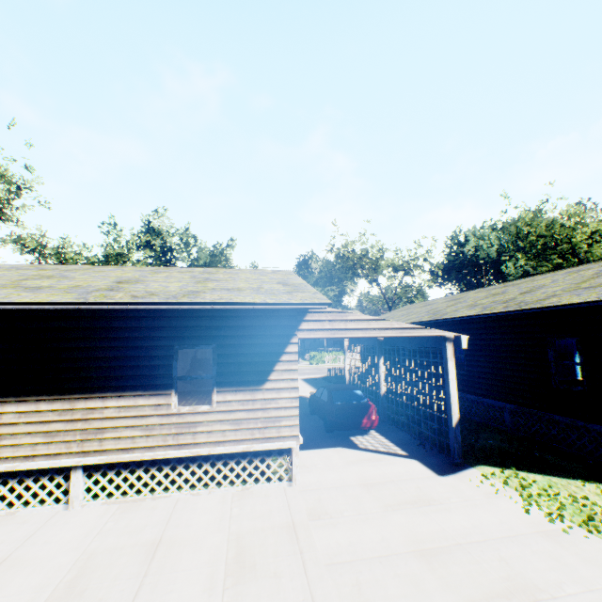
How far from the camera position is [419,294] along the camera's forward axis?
47.7 metres

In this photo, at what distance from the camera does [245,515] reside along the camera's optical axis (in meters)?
6.32

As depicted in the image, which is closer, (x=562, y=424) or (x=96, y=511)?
(x=96, y=511)

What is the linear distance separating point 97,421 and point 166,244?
8006 cm

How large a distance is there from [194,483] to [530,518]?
7.61 m

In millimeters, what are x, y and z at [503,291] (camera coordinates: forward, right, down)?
(14688, 9891, -482)

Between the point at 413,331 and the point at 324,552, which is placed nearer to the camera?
the point at 324,552

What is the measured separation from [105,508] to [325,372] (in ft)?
95.0

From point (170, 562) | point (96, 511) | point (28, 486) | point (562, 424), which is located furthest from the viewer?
point (562, 424)

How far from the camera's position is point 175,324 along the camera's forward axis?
7.57m

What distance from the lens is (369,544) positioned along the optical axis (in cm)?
538

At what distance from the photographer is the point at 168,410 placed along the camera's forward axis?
7281 mm

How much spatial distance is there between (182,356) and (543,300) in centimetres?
1634

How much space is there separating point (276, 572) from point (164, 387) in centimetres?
448

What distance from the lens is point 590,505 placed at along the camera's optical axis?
6.41 meters

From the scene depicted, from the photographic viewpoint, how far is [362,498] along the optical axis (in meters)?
6.94

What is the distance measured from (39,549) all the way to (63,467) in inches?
68.3

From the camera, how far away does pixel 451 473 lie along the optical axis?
319 inches

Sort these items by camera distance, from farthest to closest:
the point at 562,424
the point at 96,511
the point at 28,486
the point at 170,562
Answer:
1. the point at 562,424
2. the point at 28,486
3. the point at 96,511
4. the point at 170,562

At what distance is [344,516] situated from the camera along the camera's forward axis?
622cm

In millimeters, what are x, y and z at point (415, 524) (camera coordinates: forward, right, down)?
(5918, 2247, 4392)

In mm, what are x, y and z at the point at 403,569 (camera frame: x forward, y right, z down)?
(4766, 1616, 4252)

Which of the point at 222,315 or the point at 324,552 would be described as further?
the point at 222,315
